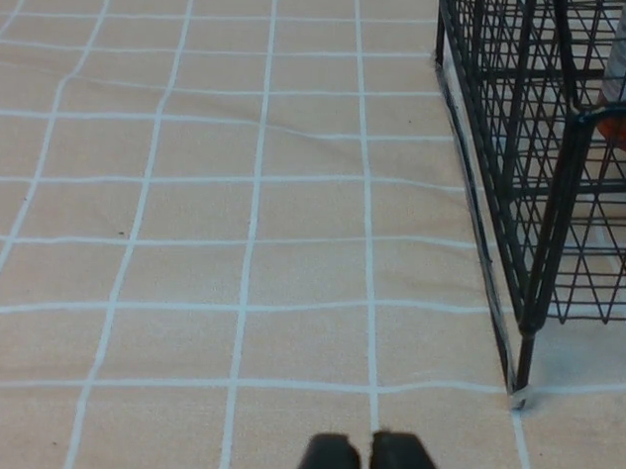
checking depth order, the surface at (46, 175) or the surface at (580, 11) nearer the camera?
[A] the surface at (580, 11) [B] the surface at (46, 175)
B
How far into the scene is the surface at (103, 135), counting from the camera?
[A] 12.4cm [B] 6.7cm [C] 22.9cm [D] 42.1cm
D
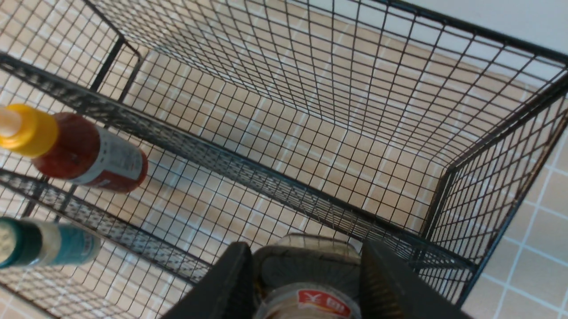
checking depth order, the surface at (45, 103) or the surface at (93, 166) nearer the camera?
[A] the surface at (93, 166) [B] the surface at (45, 103)
A
How far into the scene is the surface at (422, 228), counting from the camera?
[A] 84.8cm [B] 402.9cm [C] 38.9cm [D] 184.9cm
C
